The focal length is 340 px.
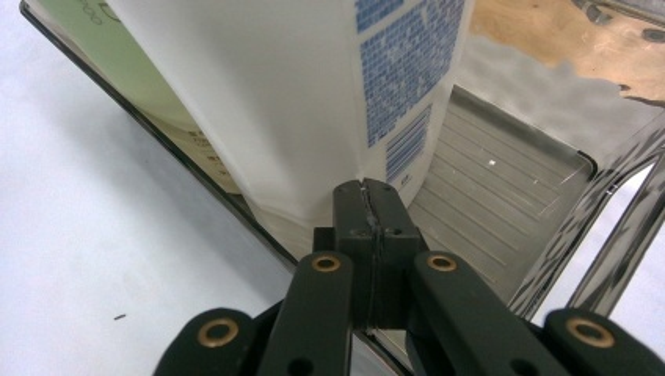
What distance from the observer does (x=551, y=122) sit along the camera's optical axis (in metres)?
0.181

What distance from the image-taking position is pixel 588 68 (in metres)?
0.150

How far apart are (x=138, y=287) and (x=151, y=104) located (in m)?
0.104

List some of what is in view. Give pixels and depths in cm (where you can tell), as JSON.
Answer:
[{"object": "caddy floor", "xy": [502, 188], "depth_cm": 17.7}, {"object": "white box", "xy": [298, 101]}]

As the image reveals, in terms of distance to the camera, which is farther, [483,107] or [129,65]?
[483,107]

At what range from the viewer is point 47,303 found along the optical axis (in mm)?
175

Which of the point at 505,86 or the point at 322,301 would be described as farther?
the point at 505,86

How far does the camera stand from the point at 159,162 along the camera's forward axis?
0.682 ft

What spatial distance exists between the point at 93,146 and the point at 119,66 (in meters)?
0.144

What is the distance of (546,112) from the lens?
7.04 inches

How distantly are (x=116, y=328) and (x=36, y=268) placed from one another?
0.064 m

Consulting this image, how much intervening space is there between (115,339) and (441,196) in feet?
0.581

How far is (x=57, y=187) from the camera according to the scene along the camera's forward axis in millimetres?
207

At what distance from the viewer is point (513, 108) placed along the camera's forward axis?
192 mm

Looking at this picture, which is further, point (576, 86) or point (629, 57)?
point (576, 86)

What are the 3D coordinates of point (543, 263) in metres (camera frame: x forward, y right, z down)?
(0.158, 0.098, 0.036)

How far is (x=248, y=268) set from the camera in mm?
172

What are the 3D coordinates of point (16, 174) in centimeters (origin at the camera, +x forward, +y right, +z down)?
(21.5, -20.0, -0.8)
